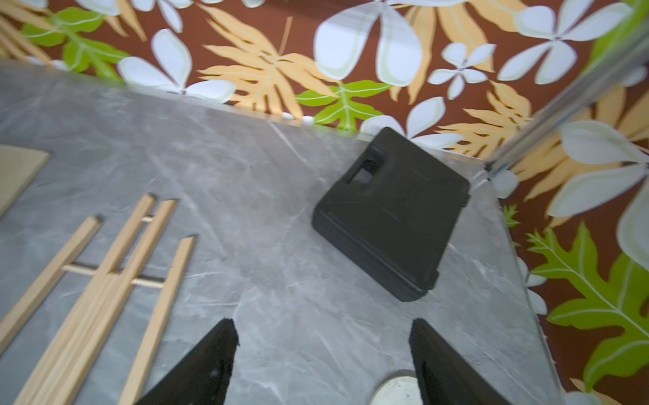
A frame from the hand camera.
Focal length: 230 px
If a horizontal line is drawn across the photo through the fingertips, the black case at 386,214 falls above it.
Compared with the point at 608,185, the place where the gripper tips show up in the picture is lower.
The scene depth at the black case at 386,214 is 33.8 cm.
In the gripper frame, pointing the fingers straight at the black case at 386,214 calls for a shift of 9.2 cm right and 7.8 cm down.
